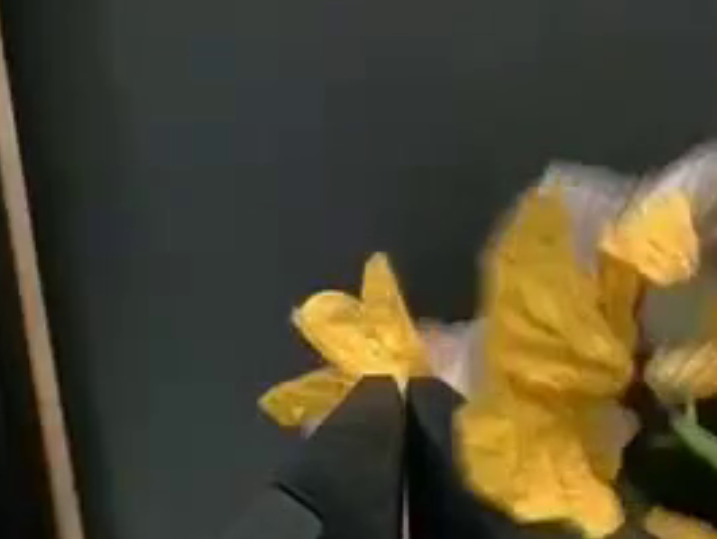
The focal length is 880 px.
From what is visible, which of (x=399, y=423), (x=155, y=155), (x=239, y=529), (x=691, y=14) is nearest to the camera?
(x=239, y=529)

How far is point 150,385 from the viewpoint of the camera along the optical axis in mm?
155

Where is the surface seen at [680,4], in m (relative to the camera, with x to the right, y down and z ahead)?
(0.047, -0.039, 0.130)

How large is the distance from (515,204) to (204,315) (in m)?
0.057

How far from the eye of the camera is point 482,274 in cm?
13.3

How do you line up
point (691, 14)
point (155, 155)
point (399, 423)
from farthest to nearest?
point (155, 155) > point (691, 14) > point (399, 423)

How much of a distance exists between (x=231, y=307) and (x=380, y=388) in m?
0.057

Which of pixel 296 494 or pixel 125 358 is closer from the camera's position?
pixel 296 494

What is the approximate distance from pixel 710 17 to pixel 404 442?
0.269 feet

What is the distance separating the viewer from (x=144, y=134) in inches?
6.20

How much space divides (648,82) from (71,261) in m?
0.104

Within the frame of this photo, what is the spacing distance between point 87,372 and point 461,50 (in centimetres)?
8.7

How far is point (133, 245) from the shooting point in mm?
157

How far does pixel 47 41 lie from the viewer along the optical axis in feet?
0.539

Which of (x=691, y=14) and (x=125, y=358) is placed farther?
(x=125, y=358)

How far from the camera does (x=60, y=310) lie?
0.528 feet

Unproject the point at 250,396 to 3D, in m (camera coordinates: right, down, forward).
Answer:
(-0.018, 0.022, 0.148)

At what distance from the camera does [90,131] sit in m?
0.161

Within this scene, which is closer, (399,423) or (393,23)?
(399,423)

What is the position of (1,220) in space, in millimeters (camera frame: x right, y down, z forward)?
(-67, -9, 161)

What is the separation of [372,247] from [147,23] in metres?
0.060

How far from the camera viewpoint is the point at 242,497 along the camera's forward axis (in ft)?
0.485

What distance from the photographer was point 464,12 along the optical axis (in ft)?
0.460
